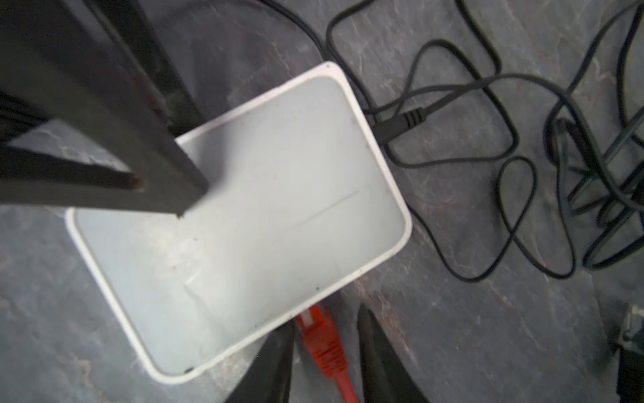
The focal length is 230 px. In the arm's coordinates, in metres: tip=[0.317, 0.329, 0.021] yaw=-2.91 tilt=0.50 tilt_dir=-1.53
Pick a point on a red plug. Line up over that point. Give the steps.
Red plug: at (318, 335)
Spot straight below the gripper: (322, 323)
Error right in the picture ≈ -0.002 m
Error up in the picture ≈ -0.003 m
Picture right, in the arm's axes = (cos(yaw), sin(yaw)) = (cos(-2.91), sin(-2.91)) = (-0.973, -0.230)
Picture up, in the arm's axes = (-sin(yaw), cos(yaw)) = (0.230, -0.973)
Move = error right · picture right + error up · picture up = -0.002 · (-0.973, -0.230) + (-0.003) · (0.230, -0.973) = (0.001, 0.003) m
Goal = tip + move = (0.317, 0.329) + (0.001, 0.003) = (0.318, 0.332) m
Length of the move = √(0.001² + 0.003²) = 0.003 m
Already lined up (within 0.02 m)? 0.003 < 0.02, so yes
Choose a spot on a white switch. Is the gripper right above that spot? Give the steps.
White switch: at (243, 216)
Spot straight below the gripper: (322, 323)
Error right in the picture ≈ -0.028 m
Error up in the picture ≈ 0.043 m
Picture right, in the arm's axes = (cos(yaw), sin(yaw)) = (cos(-2.91), sin(-2.91)) = (-0.973, -0.230)
Picture up, in the arm's axes = (-sin(yaw), cos(yaw)) = (0.230, -0.973)
Move = error right · picture right + error up · picture up = -0.028 · (-0.973, -0.230) + 0.043 · (0.230, -0.973) = (0.037, -0.035) m
Goal = tip + move = (0.317, 0.329) + (0.037, -0.035) = (0.354, 0.294) m
Length of the move = √(0.037² + (-0.035)²) = 0.051 m
Lined up (within 0.02 m)? 0.051 ≥ 0.02, so no
